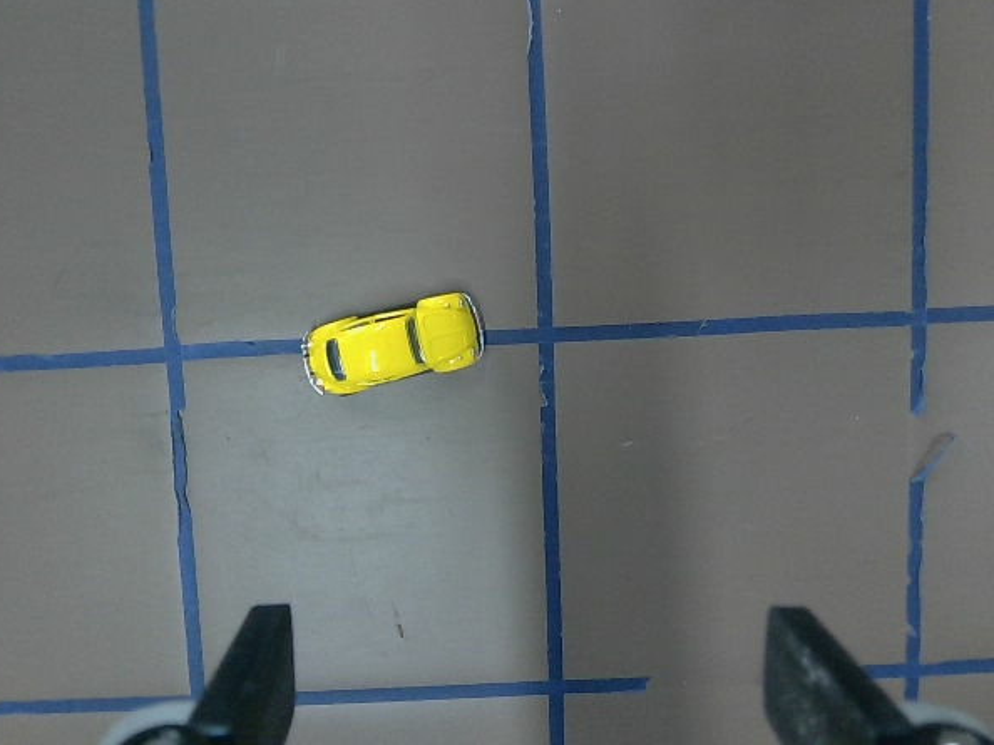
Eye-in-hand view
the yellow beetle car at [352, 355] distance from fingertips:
34 cm.
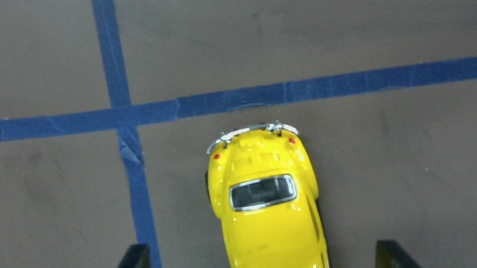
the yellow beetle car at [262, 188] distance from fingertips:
3 cm.
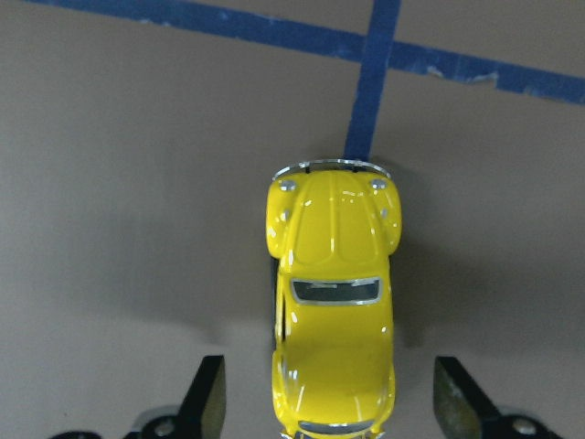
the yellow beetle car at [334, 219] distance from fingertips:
6 cm.
